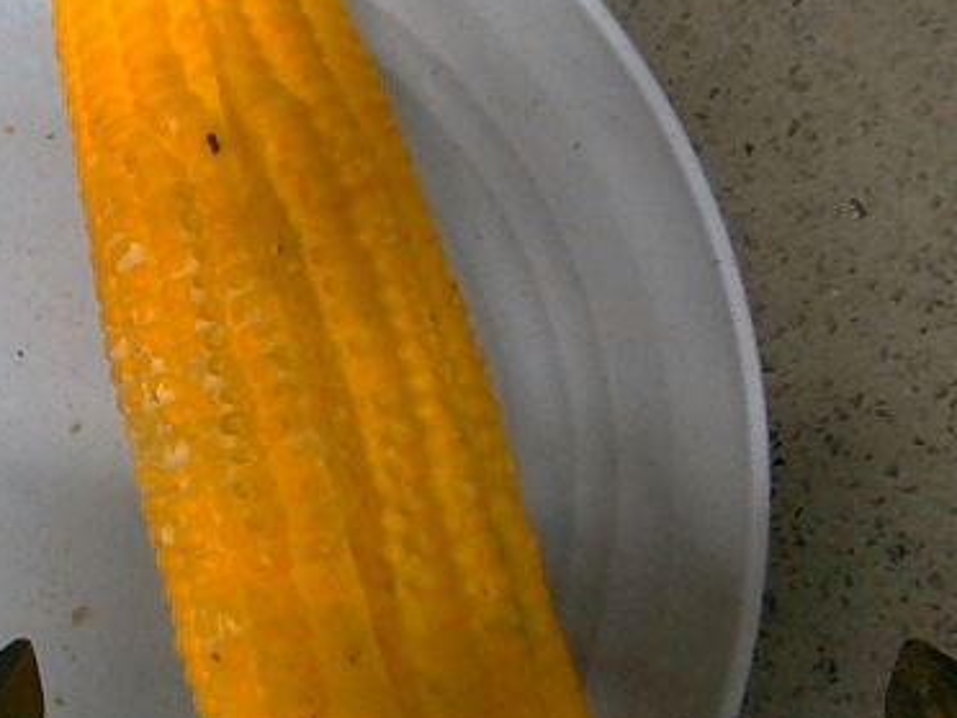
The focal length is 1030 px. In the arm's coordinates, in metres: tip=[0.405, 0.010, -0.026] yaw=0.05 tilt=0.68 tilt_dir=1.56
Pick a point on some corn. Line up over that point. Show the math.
Corn: pixel (392, 706)
Spot straight below the gripper: (419, 656)
Error right in the image ~ -0.003 m
Error up in the image ~ -0.005 m
Image right, in the arm's axes = (cos(yaw), sin(yaw)) = (cos(0.05), sin(0.05)) = (0.999, 0.050)
Image up, in the arm's axes = (-sin(yaw), cos(yaw)) = (-0.050, 0.999)
Move = error right * image right + error up * image up = -0.003 * (0.999, 0.050) + (-0.005) * (-0.050, 0.999) = (-0.003, -0.005) m
Goal = tip + move = (0.405, 0.010) + (-0.003, -0.005) = (0.402, 0.005) m
Length of the move = sqrt((-0.003)**2 + (-0.005)**2) = 0.006 m
Lined up already (within 0.02 m)? 0.006 < 0.02, so yes
